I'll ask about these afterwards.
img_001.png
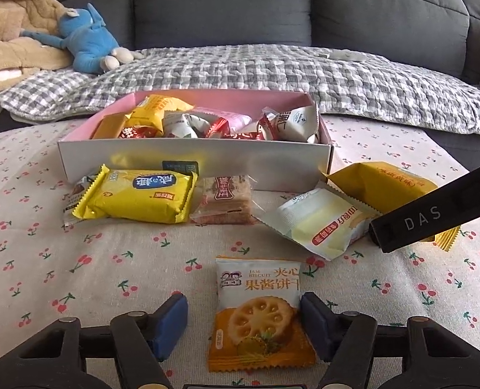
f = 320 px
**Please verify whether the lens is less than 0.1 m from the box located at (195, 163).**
No.

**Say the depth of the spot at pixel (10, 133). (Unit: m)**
0.467

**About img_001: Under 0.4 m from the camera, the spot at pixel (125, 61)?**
No.

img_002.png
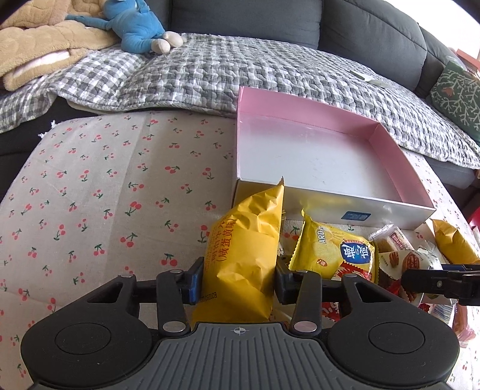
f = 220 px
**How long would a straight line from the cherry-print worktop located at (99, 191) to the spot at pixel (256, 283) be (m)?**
0.196

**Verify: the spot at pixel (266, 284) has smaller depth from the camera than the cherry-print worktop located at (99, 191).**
Yes.

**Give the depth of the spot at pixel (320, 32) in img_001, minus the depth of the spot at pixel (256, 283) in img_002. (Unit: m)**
0.782

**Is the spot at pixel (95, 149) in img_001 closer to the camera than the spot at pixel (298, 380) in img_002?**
No.

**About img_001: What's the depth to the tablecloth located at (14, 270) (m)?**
0.188

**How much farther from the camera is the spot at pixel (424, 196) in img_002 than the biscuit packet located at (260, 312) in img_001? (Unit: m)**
0.084

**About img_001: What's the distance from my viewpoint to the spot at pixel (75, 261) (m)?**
0.191

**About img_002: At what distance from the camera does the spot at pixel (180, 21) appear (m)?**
0.551

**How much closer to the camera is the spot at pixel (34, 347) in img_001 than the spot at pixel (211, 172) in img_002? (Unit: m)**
0.184

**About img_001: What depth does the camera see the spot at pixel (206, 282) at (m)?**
0.179

